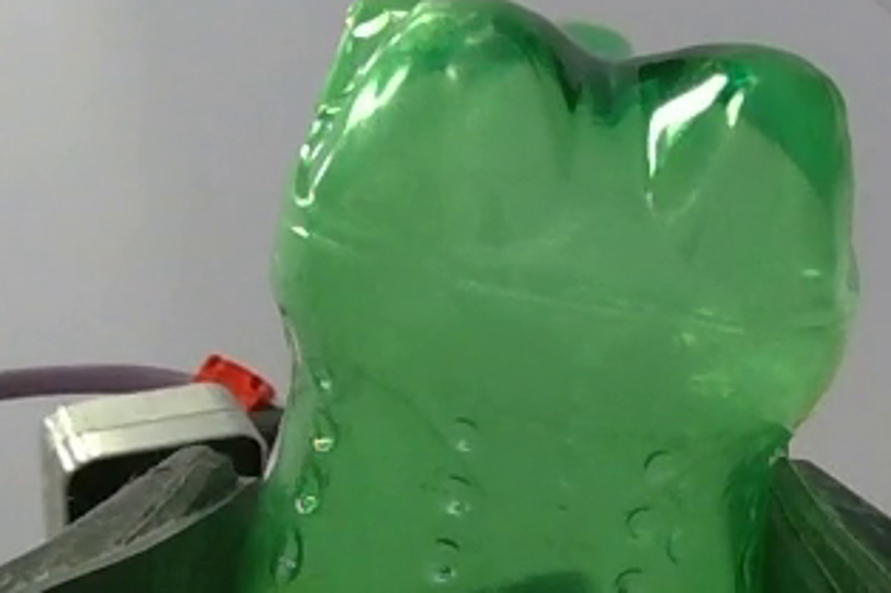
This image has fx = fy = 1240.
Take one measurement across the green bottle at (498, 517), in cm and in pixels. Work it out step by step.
True size ≈ 4.9 cm
Endpoints: (266, 492), (760, 547)
Size in pixels = √((760 − 266)² + (547 − 492)²) = 497 px
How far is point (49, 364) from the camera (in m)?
0.72
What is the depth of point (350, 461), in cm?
11.7
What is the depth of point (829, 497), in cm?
12.3
